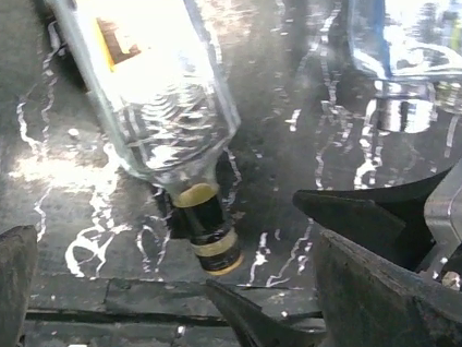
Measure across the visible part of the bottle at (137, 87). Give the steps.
Actual size ≈ 6.6 cm
Edges: (93, 105), (214, 59)
Size in the image = √((214 − 93)² + (105 − 59)²) = 129 px
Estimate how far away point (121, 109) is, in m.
0.234
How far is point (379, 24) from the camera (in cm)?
27.3
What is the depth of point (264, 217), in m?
0.354
